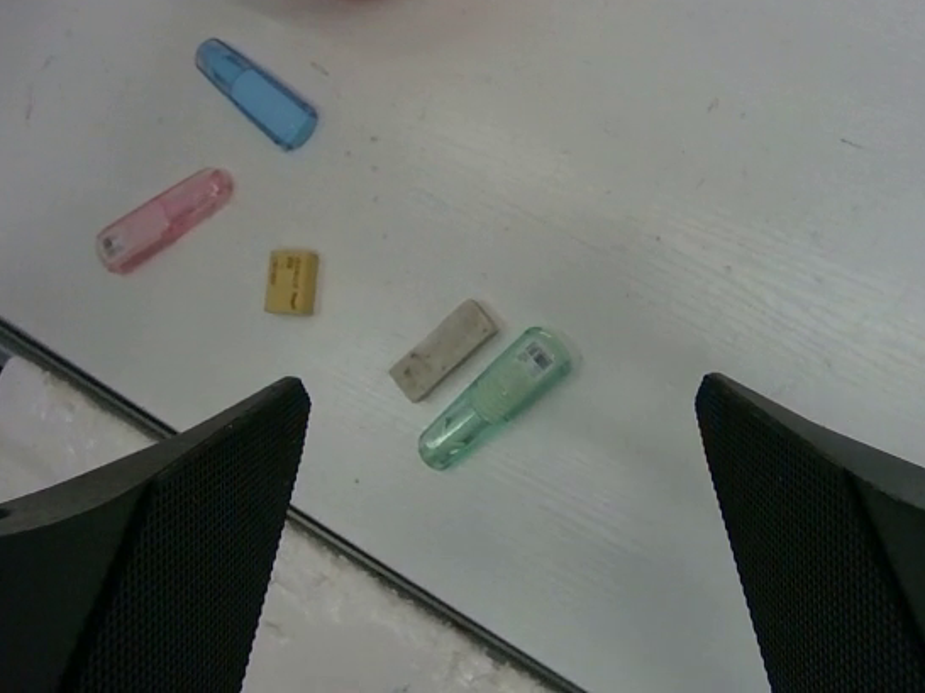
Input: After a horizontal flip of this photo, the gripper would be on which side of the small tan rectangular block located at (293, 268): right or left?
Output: Left
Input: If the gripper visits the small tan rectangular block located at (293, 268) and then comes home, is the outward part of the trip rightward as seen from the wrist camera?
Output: No
